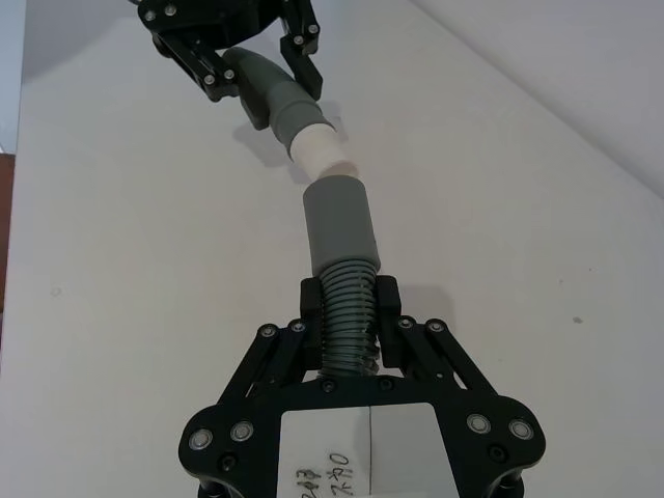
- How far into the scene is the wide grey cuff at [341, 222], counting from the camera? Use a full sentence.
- The wide grey cuff at [341, 222] is at a depth of 17.2 centimeters.
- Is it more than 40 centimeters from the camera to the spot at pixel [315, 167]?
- No.
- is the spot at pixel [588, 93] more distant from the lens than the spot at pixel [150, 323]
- Yes.
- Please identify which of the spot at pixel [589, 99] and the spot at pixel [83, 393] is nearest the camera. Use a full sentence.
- Of the spot at pixel [589, 99] and the spot at pixel [83, 393], the camera is closer to the spot at pixel [83, 393].
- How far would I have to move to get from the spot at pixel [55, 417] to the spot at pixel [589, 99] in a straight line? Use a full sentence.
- The distance of the spot at pixel [55, 417] from the spot at pixel [589, 99] is about 52.1 centimeters.
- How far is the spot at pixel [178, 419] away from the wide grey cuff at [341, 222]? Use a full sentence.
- In the real scene, the spot at pixel [178, 419] and the wide grey cuff at [341, 222] are separated by 15.3 centimeters, point to point.
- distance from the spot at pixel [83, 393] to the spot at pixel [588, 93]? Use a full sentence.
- The vector from the spot at pixel [83, 393] to the spot at pixel [588, 93] has a length of 50.4 centimeters.
